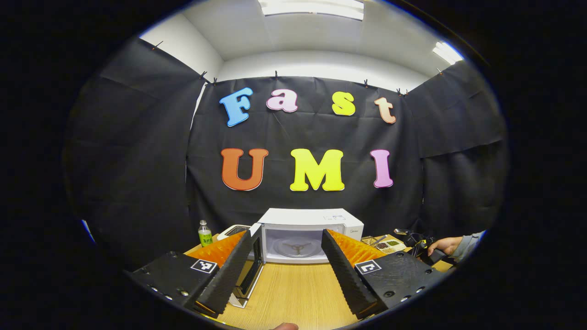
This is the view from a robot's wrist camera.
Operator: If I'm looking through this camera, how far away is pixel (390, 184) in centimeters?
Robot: about 82.2 centimeters
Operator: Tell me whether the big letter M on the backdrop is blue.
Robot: No, it's yellow.
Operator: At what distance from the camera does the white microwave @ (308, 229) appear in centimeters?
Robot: about 47.5 centimeters
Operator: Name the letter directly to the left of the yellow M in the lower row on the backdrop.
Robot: The letter U.
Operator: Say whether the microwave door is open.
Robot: Yes, the microwave door is open.
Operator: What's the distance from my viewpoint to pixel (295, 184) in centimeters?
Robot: about 85.7 centimeters
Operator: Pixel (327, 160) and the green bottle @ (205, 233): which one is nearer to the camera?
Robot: the green bottle @ (205, 233)
